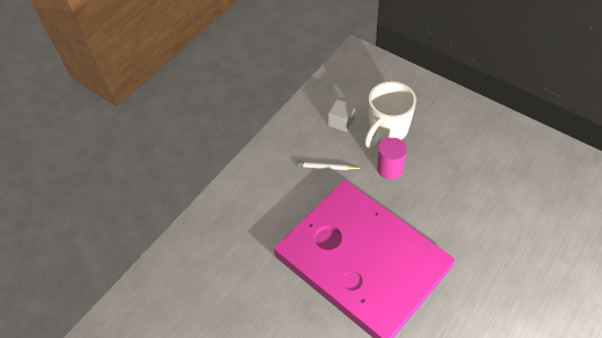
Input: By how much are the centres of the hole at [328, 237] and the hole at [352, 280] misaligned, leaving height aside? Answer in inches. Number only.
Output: 3.0
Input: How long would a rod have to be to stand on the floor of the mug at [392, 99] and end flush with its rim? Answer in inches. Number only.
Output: 2.8
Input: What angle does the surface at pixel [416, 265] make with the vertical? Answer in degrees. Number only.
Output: 90
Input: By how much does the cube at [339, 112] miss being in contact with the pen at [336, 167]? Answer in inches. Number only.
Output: 2.8
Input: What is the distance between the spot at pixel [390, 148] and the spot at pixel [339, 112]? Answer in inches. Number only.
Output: 4.8
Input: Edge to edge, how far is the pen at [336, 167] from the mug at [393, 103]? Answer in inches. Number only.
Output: 1.4
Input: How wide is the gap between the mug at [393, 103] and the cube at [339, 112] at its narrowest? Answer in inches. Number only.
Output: 1.0
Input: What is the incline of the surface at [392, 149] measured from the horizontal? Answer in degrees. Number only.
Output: 0
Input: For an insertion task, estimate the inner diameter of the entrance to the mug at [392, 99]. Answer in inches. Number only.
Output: 2.7
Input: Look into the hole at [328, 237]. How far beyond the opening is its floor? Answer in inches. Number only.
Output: 0.4
